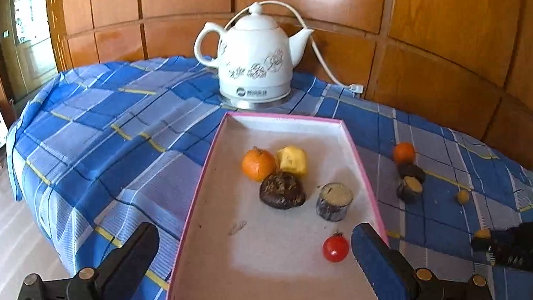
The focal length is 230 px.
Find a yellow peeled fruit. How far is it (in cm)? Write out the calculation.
Location: (290, 157)
Opposite edges: (277, 161), (306, 161)
Apparent size = 306 - 277 = 29 px
Physical size ~ 3.6 cm
Depth = focal length * physical size / apparent size = 230 * 3.6 / 29 = 28.6 cm
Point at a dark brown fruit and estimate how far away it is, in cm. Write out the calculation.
Location: (280, 191)
Opposite edges: (259, 196), (302, 185)
Apparent size = sqrt((302 - 259)**2 + (196 - 185)**2) = 44 px
Physical size ~ 4.8 cm
Depth = focal length * physical size / apparent size = 230 * 4.8 / 44 = 25.1 cm
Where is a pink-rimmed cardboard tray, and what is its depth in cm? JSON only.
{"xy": [253, 272], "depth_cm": 19.3}
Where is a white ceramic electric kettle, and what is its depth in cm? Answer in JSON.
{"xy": [257, 57], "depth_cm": 38.0}
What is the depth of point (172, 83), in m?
0.509
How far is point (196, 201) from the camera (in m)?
0.228
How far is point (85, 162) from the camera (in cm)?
29.2
